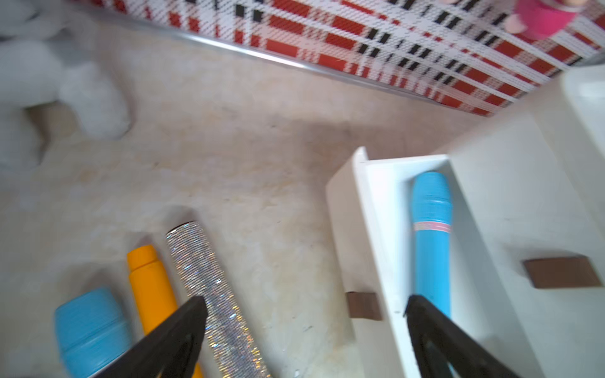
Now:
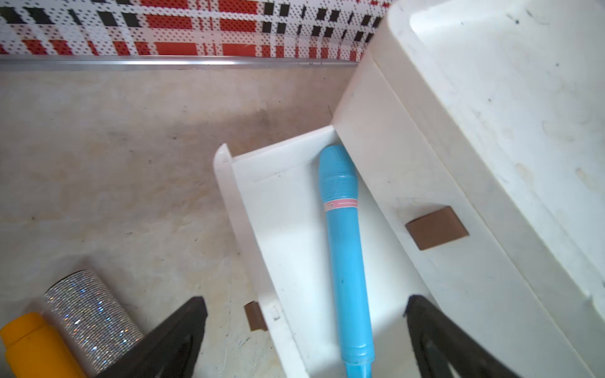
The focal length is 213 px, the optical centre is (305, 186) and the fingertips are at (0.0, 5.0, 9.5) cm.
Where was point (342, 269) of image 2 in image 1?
[432, 286]
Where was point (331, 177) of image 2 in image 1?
[431, 200]
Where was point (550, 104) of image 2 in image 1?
out of view
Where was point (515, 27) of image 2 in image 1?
out of view
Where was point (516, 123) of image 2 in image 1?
out of view
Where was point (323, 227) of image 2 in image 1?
[409, 242]
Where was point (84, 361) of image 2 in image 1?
[181, 300]
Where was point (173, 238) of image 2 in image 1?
[261, 214]
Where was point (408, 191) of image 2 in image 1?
[531, 232]
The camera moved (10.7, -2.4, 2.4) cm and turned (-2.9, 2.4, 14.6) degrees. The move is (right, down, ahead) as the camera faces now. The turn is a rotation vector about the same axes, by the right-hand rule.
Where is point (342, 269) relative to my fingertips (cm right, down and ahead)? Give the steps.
Match in image 1: (432, 286)
Lens distortion: small
Corrected for the turn = (432, 286) rotated by (2.9, -2.4, -14.6) degrees = (437, 239)
Disparity in x = 437 - 342 = 95 px
Pixels from centre = 437 - 305 = 132 px
Depth = (focal length * move right - pixels from centre * move ahead) / disparity = (213 * 10.7 - 132 * 2.4) / 95 = (2279.1 - 316.8) / 95 = 1962.3 / 95 = 20.7 cm
Right of the camera ~ 3.6 cm
Down from the camera ~ 7.5 cm
From the fingertips = (right, down, depth) - fingertips = (3.6, 7.5, 20.7) - (0.0, 5.0, 9.5) = (3.6, 2.5, 11.2) cm
If I closed now, would that point be between the fingertips? no
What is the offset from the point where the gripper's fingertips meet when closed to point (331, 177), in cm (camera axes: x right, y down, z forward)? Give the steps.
Match in image 1: (431, 200)
Lens distortion: small
Corrected for the turn = (431, 200) rotated by (2.9, -2.4, -14.6) degrees = (418, 159)
Disparity in x = 418 - 331 = 87 px
Pixels from centre = 418 - 305 = 113 px
Depth = (focal length * move right - pixels from centre * move ahead) / disparity = (213 * 10.7 - 113 * 2.4) / 87 = (2279.1 - 271.2) / 87 = 2007.9 / 87 = 23.1 cm
Right of the camera = (x - centre x) * depth / focal length = (331 - 305) * 23.1 / 213 = 2.8 cm
Down from the camera = (y - centre y) * depth / focal length = (177 - 186) * 23.1 / 213 = -1.0 cm
From the fingertips = (right, down, depth) - fingertips = (2.8, -1.0, 23.1) - (0.0, 5.0, 9.5) = (2.8, -6.0, 13.6) cm
If I closed now, would that point be between the fingertips? no
